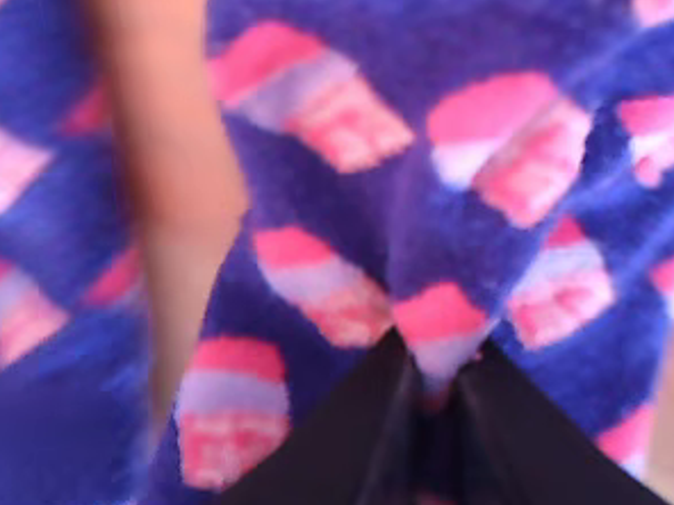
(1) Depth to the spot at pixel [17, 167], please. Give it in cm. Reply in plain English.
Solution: Measured from the camera, the spot at pixel [17, 167] is 15.9 cm away.
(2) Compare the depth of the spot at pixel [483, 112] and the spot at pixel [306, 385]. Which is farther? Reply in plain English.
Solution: Of the spot at pixel [483, 112] and the spot at pixel [306, 385], the more remote from the camera is the spot at pixel [306, 385].
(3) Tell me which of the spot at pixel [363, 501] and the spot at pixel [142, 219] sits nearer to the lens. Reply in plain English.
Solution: Comparing how far the spot at pixel [363, 501] and the spot at pixel [142, 219] are from the camera, the nearer is the spot at pixel [363, 501].
